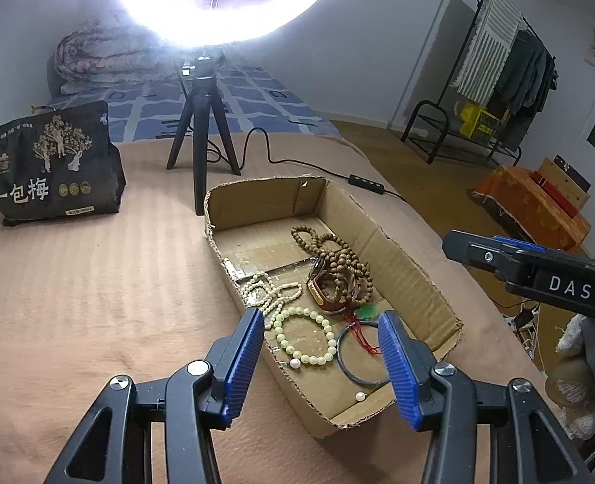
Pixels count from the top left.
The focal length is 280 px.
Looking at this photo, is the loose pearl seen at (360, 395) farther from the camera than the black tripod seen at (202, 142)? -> nope
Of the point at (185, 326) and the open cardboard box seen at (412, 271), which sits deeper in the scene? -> The farther one is the open cardboard box seen at (412, 271).
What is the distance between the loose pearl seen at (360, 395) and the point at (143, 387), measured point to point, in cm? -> I get 19.4 centimetres.
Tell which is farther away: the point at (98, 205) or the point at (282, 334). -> The farther one is the point at (98, 205).
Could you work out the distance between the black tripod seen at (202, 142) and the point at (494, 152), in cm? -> About 338.0 centimetres, straight-line.
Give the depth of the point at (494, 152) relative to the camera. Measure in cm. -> Looks like 250.0 centimetres.
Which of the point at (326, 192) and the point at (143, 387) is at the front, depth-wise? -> The point at (143, 387).
